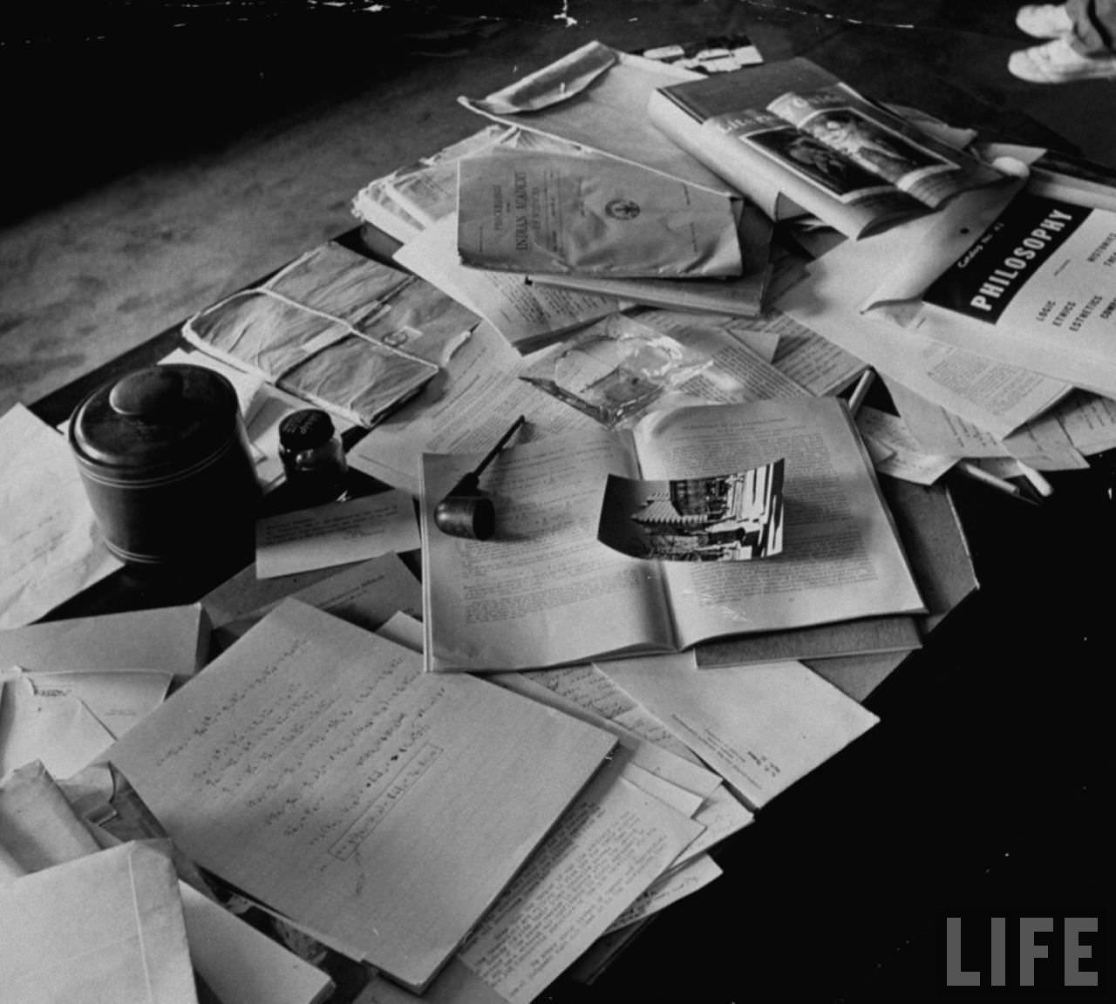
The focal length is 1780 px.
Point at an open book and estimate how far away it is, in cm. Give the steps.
Location: (658, 598)
Endpoints: (426, 580), (886, 509)
Apparent span = sqrt((886 - 426)^2 + (580 - 509)^2) = 465 px
Physical span ≈ 31.1 cm
Distance from the camera = focal length * physical span / apparent span = 1780 * 31.1 / 465 = 119.0 cm
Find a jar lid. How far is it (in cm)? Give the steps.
Location: (156, 418)
Endpoints: (70, 437), (234, 403)
Apparent span = sqrt((234 - 70)^2 + (437 - 403)^2) = 167 px
Physical span ≈ 10.9 cm
Distance from the camera = focal length * physical span / apparent span = 1780 * 10.9 / 167 = 116.2 cm
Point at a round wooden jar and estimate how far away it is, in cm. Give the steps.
Location: (167, 464)
Endpoints: (132, 373), (203, 558)
Apparent span = sqrt((203 - 132)^2 + (558 - 373)^2) = 198 px
Physical span ≈ 12.9 cm
Distance from the camera = focal length * physical span / apparent span = 1780 * 12.9 / 198 = 116.0 cm
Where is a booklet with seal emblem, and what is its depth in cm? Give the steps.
Location: (592, 219)
Endpoints: (458, 201), (739, 237)
Apparent span = sqrt((739 - 458)^2 + (237 - 201)^2) = 283 px
Physical span ≈ 23.0 cm
Distance from the camera = focal length * physical span / apparent span = 1780 * 23.0 / 283 = 144.7 cm
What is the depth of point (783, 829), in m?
1.05
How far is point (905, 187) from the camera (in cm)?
142.6
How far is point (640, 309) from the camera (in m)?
1.43
